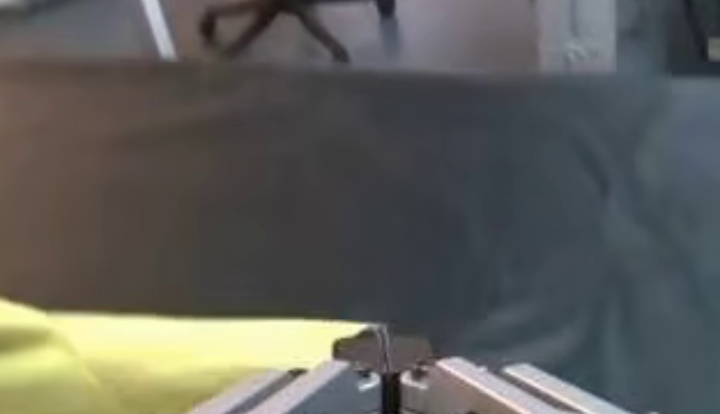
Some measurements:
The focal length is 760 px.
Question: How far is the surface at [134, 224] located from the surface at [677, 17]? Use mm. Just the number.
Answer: 1883

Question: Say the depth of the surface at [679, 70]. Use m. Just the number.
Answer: 1.813

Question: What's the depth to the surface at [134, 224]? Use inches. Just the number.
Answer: 18.4

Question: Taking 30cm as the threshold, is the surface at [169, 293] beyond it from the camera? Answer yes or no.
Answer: yes

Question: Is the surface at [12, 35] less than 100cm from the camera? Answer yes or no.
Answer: no

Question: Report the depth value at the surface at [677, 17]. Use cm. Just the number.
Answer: 199.1

